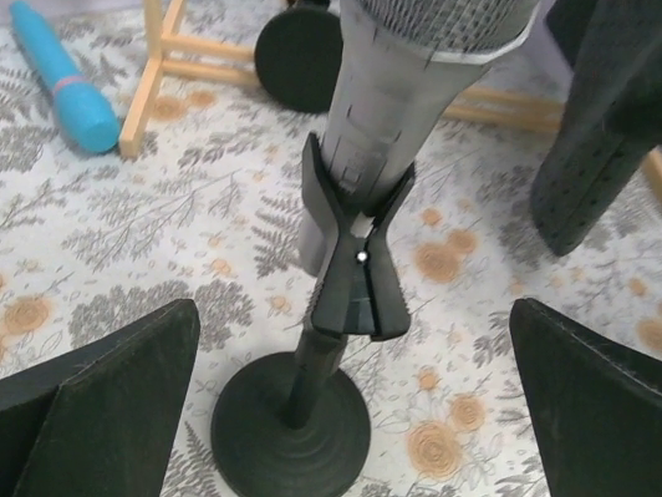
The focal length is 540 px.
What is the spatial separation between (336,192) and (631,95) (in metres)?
0.105

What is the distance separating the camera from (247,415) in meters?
0.363

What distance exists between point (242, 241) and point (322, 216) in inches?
10.81

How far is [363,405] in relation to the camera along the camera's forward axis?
388mm

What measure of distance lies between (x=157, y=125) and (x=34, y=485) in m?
0.502

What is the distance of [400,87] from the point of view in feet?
0.437

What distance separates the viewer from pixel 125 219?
461 millimetres

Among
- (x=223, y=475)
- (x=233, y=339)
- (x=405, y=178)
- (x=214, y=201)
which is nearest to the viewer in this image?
(x=405, y=178)

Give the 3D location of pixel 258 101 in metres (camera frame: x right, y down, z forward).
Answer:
(-0.079, -0.160, 0.586)

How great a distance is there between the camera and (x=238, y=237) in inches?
18.54

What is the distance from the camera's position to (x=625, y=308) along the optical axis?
19.75 inches

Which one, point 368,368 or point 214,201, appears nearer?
point 368,368

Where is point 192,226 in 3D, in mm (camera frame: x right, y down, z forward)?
(-119, -20, 470)

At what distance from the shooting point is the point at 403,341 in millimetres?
436

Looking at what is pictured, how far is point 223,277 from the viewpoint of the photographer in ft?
1.456

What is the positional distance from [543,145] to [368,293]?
0.522 m

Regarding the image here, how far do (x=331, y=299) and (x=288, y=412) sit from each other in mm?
185

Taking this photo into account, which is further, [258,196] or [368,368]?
[258,196]

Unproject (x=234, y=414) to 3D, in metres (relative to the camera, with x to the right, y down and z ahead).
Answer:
(-0.064, 0.110, 0.364)

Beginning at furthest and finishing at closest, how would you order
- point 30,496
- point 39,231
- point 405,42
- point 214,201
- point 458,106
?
point 458,106 → point 214,201 → point 39,231 → point 405,42 → point 30,496

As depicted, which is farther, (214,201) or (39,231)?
(214,201)

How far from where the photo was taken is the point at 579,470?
0.103 metres

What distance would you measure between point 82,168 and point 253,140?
159 mm
